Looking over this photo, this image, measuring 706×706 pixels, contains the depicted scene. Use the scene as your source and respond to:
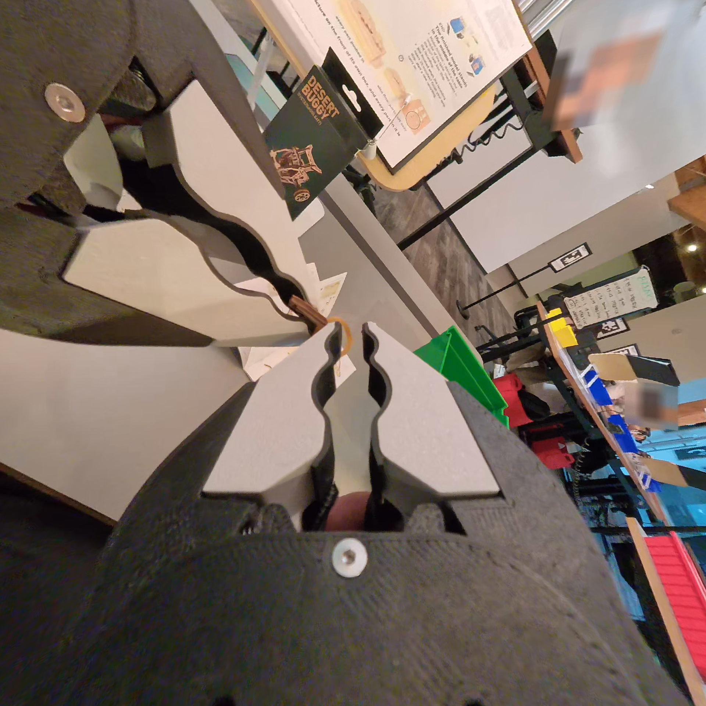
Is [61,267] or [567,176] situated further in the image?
[567,176]

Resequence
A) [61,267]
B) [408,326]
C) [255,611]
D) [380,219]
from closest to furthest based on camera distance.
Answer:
[255,611] < [61,267] < [408,326] < [380,219]

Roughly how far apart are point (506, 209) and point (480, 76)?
452.0 cm

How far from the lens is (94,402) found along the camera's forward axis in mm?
222

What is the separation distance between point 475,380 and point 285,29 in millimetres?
589

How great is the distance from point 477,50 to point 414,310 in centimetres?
43.3

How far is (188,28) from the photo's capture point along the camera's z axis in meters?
0.08

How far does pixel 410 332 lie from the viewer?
64.5 centimetres

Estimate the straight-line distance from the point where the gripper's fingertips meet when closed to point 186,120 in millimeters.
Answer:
98

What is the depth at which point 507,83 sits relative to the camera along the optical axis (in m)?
1.33

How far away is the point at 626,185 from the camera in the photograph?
3682mm

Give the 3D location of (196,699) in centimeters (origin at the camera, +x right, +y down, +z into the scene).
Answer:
(-1.9, 4.3, 3.6)

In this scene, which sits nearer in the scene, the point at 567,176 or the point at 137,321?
the point at 137,321

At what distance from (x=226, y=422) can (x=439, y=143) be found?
1.603 feet

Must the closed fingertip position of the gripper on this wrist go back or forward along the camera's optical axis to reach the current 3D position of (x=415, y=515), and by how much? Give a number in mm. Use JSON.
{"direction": "back", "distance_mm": 94}

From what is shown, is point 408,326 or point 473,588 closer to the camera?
point 473,588

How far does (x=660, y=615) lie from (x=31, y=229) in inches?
70.51

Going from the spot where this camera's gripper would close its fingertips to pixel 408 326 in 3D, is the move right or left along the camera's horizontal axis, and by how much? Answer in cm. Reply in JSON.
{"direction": "right", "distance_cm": 12.0}

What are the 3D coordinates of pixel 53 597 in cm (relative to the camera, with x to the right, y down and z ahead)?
(-18.7, 15.3, 18.5)

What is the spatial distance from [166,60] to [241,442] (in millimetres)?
97

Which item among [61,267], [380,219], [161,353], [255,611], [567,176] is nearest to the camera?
[255,611]

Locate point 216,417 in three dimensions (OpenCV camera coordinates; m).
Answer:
(-0.037, 0.018, 0.081)

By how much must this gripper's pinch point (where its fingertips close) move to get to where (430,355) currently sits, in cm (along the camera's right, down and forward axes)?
(13.4, 2.0, 36.1)

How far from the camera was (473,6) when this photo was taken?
15.81 inches

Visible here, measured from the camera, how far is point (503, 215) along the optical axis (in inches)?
165.72

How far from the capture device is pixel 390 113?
1.277ft

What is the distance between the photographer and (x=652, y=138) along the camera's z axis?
3.35 metres
